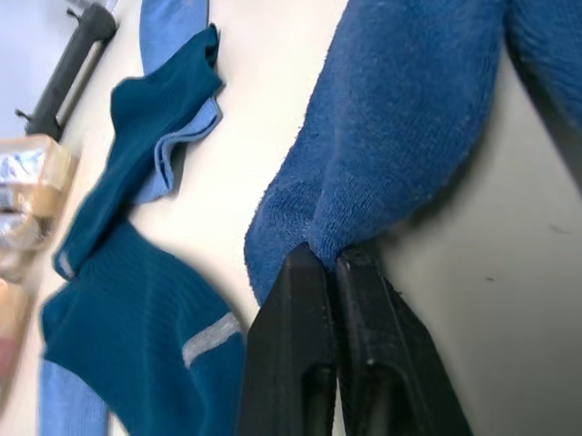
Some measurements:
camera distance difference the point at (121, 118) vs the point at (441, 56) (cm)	18
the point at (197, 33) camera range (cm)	27
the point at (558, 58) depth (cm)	8
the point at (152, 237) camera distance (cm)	21
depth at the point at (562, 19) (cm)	8
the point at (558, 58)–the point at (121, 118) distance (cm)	26
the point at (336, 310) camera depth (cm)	8
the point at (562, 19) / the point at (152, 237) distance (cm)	20
